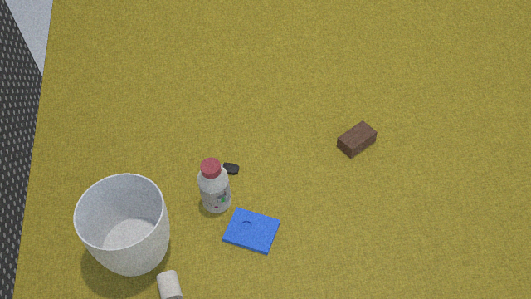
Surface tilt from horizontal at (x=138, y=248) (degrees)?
roughly 90°

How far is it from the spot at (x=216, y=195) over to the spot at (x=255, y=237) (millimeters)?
roughly 87 mm

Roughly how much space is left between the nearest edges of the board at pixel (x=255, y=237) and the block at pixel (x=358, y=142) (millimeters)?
roughly 169 mm

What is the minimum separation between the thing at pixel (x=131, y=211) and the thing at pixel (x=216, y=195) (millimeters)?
roughly 60 mm

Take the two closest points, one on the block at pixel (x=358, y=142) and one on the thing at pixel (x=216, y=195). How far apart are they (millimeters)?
roughly 201 mm

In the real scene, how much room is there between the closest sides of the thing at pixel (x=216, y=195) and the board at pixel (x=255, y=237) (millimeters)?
roughly 14 mm

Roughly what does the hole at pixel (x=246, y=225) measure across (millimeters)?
roughly 17 mm

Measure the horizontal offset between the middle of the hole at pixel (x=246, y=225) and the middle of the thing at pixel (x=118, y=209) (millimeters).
roughly 169 mm

